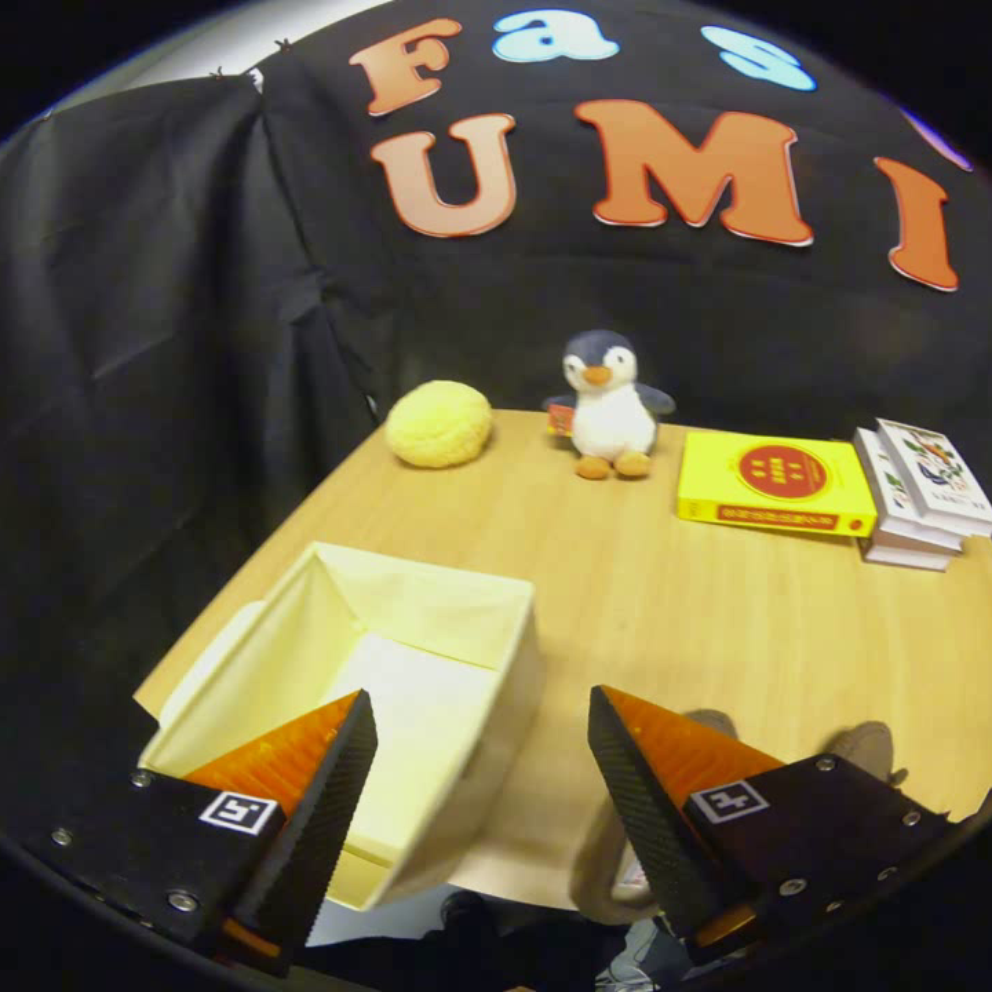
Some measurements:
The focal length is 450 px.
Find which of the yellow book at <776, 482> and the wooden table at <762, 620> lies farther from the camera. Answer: yellow book
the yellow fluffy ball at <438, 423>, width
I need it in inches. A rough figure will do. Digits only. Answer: 7
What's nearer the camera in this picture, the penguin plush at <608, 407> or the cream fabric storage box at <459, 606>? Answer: cream fabric storage box
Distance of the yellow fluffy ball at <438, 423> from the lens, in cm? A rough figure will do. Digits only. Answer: 64
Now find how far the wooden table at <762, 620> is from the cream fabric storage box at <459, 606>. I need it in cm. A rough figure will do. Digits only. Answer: 32
